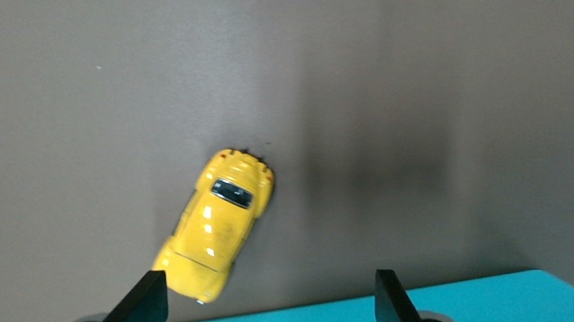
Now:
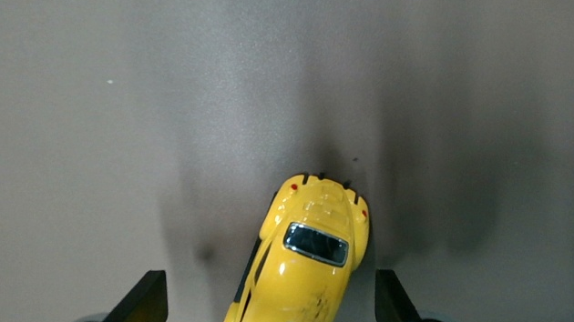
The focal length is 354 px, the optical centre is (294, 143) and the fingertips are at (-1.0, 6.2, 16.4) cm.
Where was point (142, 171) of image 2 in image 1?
[115, 135]
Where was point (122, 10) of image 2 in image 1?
[114, 17]
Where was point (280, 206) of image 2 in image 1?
[211, 167]
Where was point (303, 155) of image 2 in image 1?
[233, 136]
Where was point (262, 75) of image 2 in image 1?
[211, 77]
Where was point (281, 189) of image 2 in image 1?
[213, 157]
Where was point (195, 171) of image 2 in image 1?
[155, 139]
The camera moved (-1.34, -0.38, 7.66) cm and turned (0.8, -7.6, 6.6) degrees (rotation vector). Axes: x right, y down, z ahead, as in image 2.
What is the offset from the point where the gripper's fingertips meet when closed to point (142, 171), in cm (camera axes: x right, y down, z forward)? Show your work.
Same point in image 1: (115, 135)
Lens distortion: small
Without the rotation = (115, 135) rotated by (-0.8, 7.6, -6.6) degrees = (171, 157)
Parallax in x = 171 − 142 = 29 px
Pixels from centre = 171 − 294 = -123 px
Depth = (focal length × move right − pixels from centre × move ahead) ÷ parallax = (354 × (-1.34) − (-123) × 7.66) ÷ 29 = (-474.36 − (-942.18)) ÷ 29 = 467.82 ÷ 29 = 16.1 cm
Right of the camera = (x − centre x) × depth ÷ focal length = (142 − 294) × 16.1 ÷ 354 = -6.9 cm
Down from the camera = (y − centre y) × depth ÷ focal length = (171 − 143) × 16.1 ÷ 354 = 1.3 cm
From the fingertips = (right, down, depth) − fingertips = (-6.9, 1.3, 16.1) − (-1.0, 6.2, 16.4) = (-5.9, -4.9, -0.3) cm
Would closing now pinch that exact spot? no
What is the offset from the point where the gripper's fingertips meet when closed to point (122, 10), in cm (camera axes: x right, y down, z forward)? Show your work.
Same point in image 1: (114, 17)
Lens distortion: small
Without the rotation = (114, 17) rotated by (-0.8, 7.6, -6.6) degrees = (158, 47)
Parallax in y = 47 − 10 = 37 px
Pixels from centre = 47 − 143 = -96 px
Depth = (focal length × move down − pixels from centre × move ahead) ÷ parallax = (354 × (-0.38) − (-96) × 7.66) ÷ 37 = (-134.52 − (-735.36)) ÷ 37 = 600.84 ÷ 37 = 16.2 cm
Right of the camera = (x − centre x) × depth ÷ focal length = (122 − 294) × 16.2 ÷ 354 = -7.9 cm
Down from the camera = (y − centre y) × depth ÷ focal length = (10 − 143) × 16.2 ÷ 354 = -6.1 cm
From the fingertips = (right, down, depth) − fingertips = (-7.9, -6.1, 16.2) − (-1.0, 6.2, 16.4) = (-6.9, -12.3, -0.2) cm
Would closing now pinch that exact spot? no
